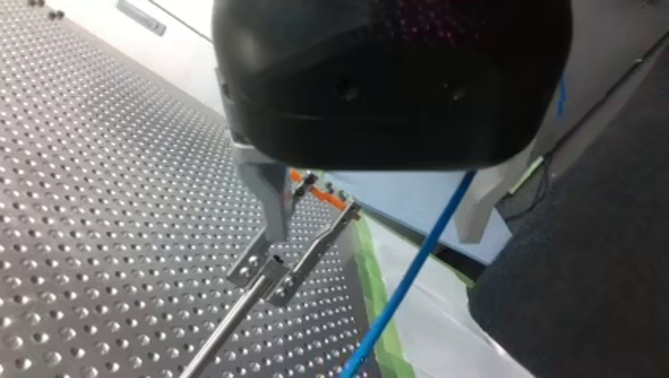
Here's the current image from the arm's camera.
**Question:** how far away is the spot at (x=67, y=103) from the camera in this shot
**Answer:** Measured from the camera, the spot at (x=67, y=103) is 50.5 cm away.

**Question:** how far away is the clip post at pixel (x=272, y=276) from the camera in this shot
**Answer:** Measured from the camera, the clip post at pixel (x=272, y=276) is 22.1 cm away.

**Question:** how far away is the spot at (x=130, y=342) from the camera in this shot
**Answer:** Measured from the camera, the spot at (x=130, y=342) is 29.2 cm away.

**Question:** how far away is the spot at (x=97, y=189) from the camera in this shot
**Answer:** Measured from the camera, the spot at (x=97, y=189) is 40.6 cm away.

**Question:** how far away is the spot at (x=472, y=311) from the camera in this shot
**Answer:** Measured from the camera, the spot at (x=472, y=311) is 87.5 cm away.

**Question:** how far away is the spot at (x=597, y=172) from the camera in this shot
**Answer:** Measured from the camera, the spot at (x=597, y=172) is 77.5 cm away.

